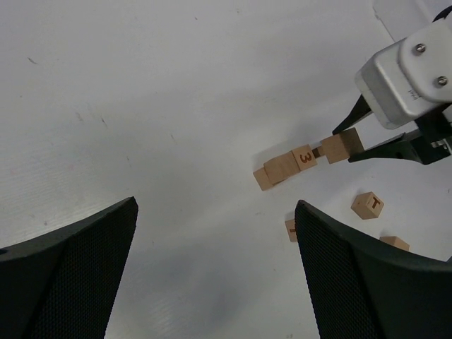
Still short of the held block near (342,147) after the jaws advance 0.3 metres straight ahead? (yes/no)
no
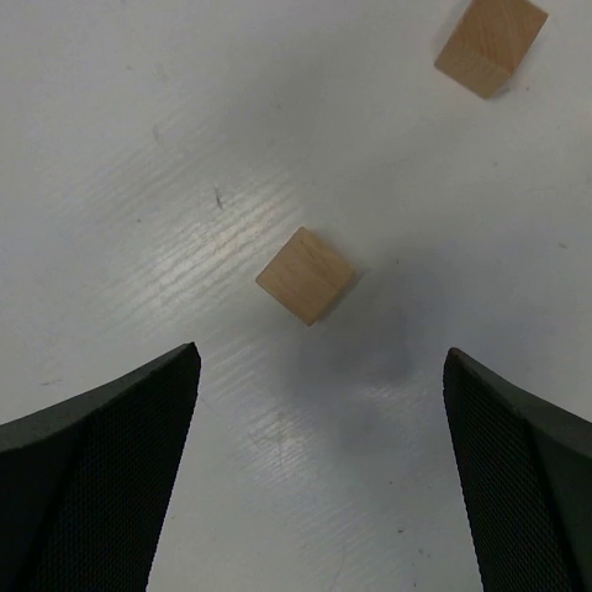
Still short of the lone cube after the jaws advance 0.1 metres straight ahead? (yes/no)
no
